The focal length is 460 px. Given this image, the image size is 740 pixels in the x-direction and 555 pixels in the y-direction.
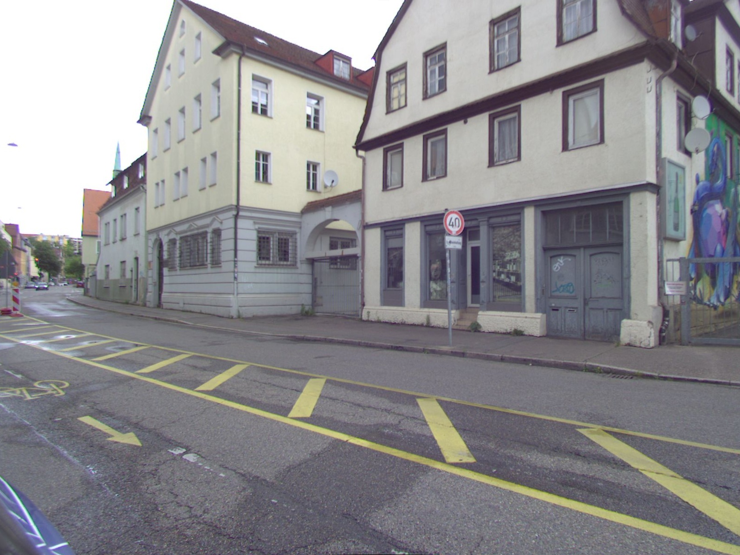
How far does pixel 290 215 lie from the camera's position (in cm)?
2082

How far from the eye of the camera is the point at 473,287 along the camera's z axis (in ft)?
48.3

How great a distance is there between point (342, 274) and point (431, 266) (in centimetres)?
807

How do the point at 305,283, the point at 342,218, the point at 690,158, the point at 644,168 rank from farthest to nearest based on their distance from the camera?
1. the point at 305,283
2. the point at 342,218
3. the point at 690,158
4. the point at 644,168

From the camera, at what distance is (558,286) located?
39.8 ft

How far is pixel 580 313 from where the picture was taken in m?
11.6

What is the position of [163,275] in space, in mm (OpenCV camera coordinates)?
(-11330, -120, 25762)

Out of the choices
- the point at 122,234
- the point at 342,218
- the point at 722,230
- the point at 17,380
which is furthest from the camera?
the point at 122,234

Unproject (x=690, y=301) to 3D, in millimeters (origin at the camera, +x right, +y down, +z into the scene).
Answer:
(7343, 542, 10326)

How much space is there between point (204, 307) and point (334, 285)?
597 cm

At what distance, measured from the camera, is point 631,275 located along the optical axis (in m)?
10.6

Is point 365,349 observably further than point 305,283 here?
No

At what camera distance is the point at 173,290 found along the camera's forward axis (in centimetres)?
2453

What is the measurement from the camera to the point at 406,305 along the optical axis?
627 inches

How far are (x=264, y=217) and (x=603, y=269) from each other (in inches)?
542

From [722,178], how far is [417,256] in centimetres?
971

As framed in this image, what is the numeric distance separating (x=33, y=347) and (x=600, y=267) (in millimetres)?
13823

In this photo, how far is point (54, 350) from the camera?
35.4 ft

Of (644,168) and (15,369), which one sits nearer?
(15,369)

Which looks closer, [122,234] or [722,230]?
[722,230]

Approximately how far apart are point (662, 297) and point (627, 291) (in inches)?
31.4

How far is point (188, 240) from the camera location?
22.9m

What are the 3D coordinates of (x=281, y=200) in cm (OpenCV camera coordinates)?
(-387, -327, 2045)
